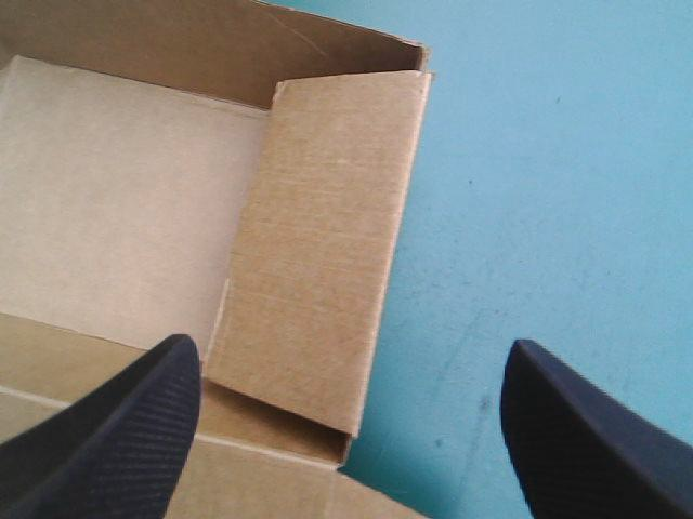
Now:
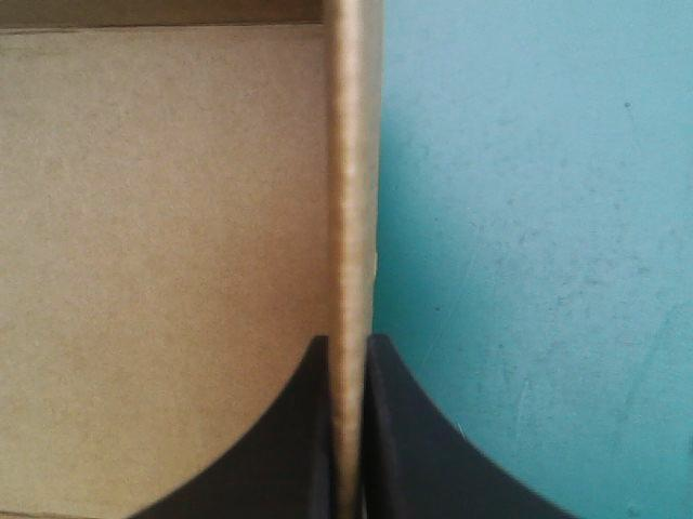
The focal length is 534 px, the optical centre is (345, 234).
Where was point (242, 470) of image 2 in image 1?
on the gripper
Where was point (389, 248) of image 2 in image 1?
hidden
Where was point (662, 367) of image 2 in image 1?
[469, 346]
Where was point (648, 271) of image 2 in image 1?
[469, 284]
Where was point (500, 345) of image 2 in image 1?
hidden
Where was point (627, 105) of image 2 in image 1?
[470, 182]
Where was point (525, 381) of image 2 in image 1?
[383, 344]
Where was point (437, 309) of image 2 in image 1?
hidden
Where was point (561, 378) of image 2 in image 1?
[406, 345]
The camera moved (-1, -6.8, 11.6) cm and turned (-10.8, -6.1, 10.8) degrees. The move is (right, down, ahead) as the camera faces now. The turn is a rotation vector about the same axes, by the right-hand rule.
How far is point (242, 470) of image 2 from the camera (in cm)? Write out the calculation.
Same point in image 1: it moves with the camera, so can't triangulate
Depth ≈ 6.9 cm
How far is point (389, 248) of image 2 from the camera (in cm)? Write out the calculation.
Same point in image 1: hidden, so can't triangulate
Depth ≈ 24.4 cm
